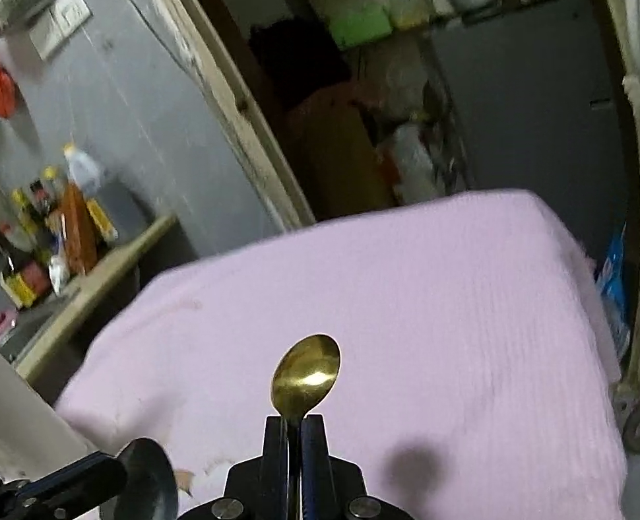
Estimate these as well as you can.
1. Give me the range from the camera to the spot at (76, 134). [millimeters] Roughly is fine.
748 millimeters
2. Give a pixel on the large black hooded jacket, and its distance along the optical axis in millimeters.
large black hooded jacket not found
3. At which pixel can you see a gold spoon, and how far away, in millimeters?
(307, 375), 122 millimeters
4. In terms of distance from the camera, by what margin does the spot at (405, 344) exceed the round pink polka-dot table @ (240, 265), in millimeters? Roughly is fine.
not in the image
